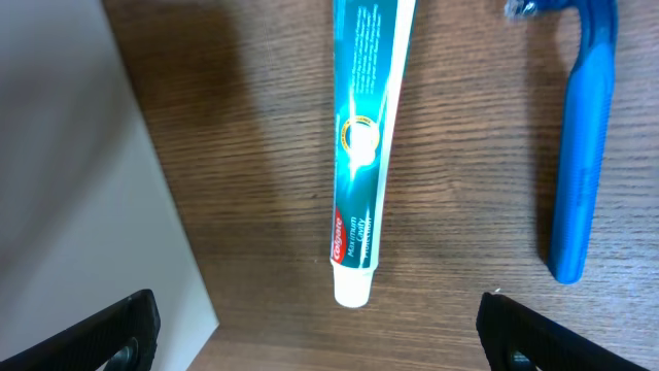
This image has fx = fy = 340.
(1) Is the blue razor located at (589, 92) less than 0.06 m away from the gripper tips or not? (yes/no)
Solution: no
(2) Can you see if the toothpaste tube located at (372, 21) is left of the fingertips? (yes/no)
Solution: no
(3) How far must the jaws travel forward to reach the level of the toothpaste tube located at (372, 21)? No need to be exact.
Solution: 0.05 m
